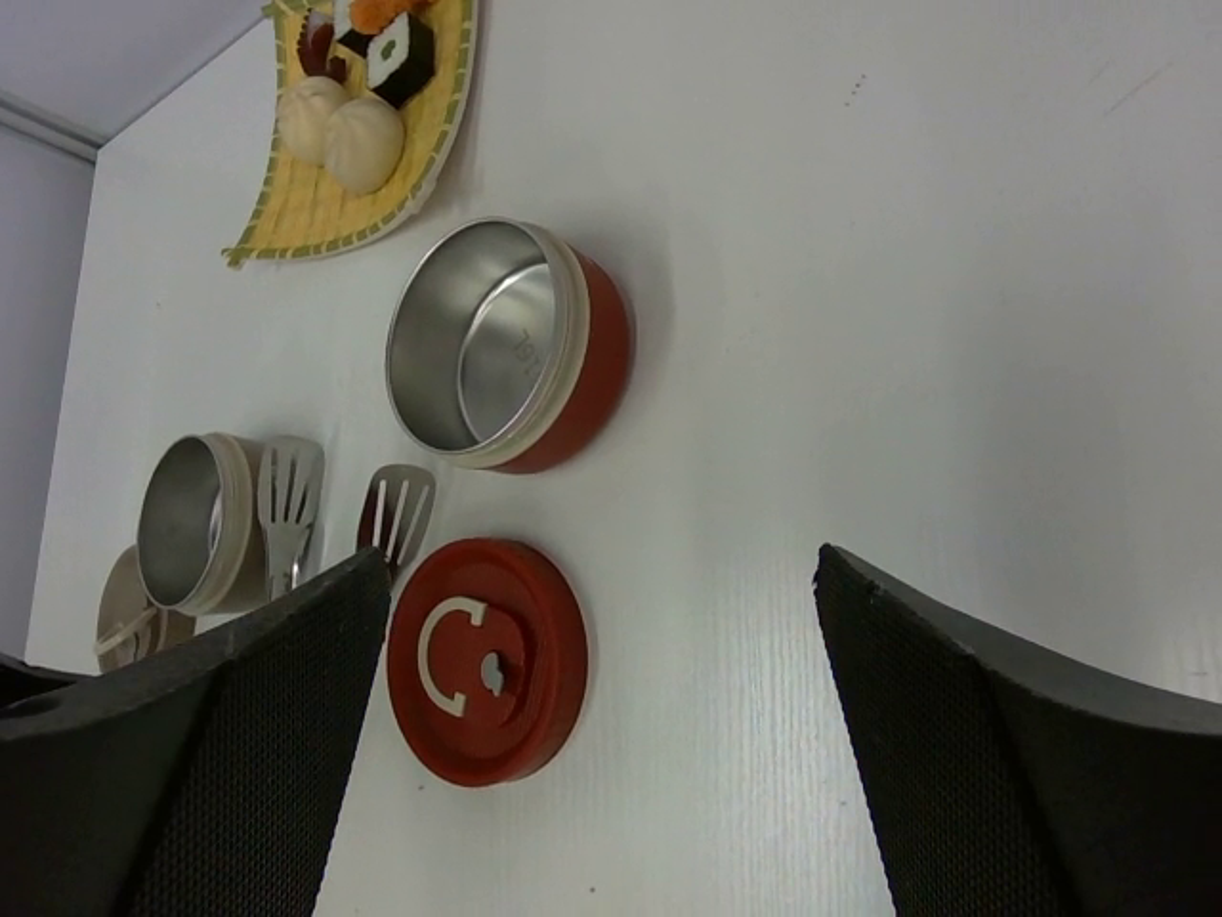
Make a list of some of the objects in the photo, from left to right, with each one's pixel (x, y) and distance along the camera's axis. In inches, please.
beige round lid: [130, 627], 21.4 in
slotted spatula: [291, 469], 18.6 in
yellow woven tray: [298, 211], 20.8 in
white steamed bun: [304, 111], 19.4 in
white steamed bun: [365, 136], 17.8 in
slotted spatula: [400, 499], 16.8 in
sushi roll: [401, 56], 17.7 in
red round lid: [487, 660], 13.7 in
red metal food container: [510, 348], 15.0 in

